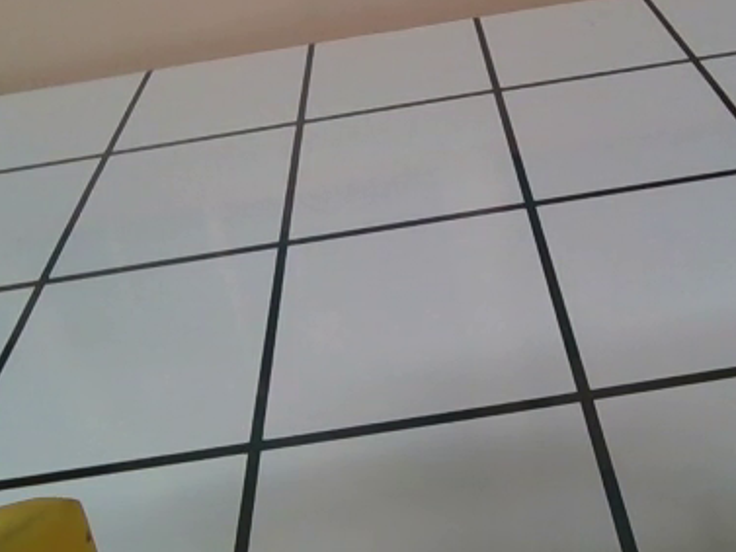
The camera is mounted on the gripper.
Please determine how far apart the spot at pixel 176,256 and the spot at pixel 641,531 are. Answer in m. ~0.209 meters
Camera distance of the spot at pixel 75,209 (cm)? The camera is 36.6 centimeters from the spot at pixel 75,209.
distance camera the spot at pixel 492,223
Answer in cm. About 29.6 centimeters.
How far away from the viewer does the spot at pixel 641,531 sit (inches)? About 7.4 inches.
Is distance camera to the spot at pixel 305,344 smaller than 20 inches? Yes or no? Yes
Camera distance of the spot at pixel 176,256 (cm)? It's roughly 32.1 centimeters from the lens.
